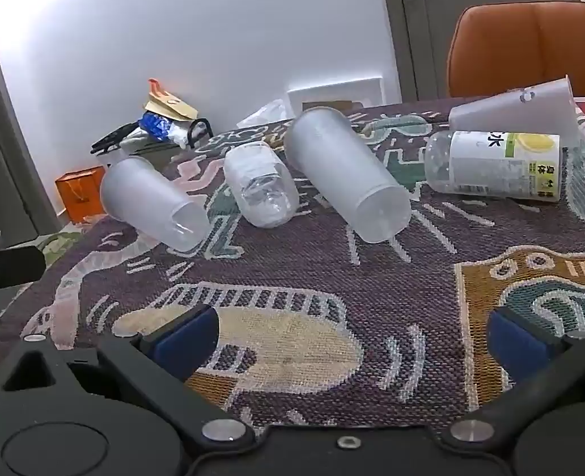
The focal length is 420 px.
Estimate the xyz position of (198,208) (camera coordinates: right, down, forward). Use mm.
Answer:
(-97, -29, 432)

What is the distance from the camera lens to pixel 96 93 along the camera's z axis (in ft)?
7.274

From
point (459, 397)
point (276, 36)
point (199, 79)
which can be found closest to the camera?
point (459, 397)

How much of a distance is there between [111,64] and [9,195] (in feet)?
4.137

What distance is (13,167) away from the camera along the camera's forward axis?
2418 millimetres

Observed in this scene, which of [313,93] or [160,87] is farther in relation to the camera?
[160,87]

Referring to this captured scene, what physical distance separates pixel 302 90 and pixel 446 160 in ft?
5.349

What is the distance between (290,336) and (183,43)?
2.015 meters

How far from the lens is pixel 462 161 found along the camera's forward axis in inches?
13.78

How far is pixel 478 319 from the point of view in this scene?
0.250m

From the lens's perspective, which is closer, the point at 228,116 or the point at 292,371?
the point at 292,371

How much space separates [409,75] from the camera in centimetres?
172.4

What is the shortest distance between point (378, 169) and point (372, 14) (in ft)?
5.158

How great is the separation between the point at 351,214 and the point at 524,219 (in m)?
0.151

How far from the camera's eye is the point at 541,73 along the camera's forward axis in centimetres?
77.6

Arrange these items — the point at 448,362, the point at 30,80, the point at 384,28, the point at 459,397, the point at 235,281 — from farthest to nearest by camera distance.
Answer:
1. the point at 30,80
2. the point at 384,28
3. the point at 235,281
4. the point at 448,362
5. the point at 459,397

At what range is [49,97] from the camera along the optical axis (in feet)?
7.633

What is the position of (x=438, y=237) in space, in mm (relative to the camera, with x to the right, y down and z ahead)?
(122, 0, 342)

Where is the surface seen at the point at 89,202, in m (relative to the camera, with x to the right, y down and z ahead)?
(-1.308, -0.203, 2.489)

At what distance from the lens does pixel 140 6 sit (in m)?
1.867

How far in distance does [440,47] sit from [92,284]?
1698mm

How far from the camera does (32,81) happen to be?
229.9 cm
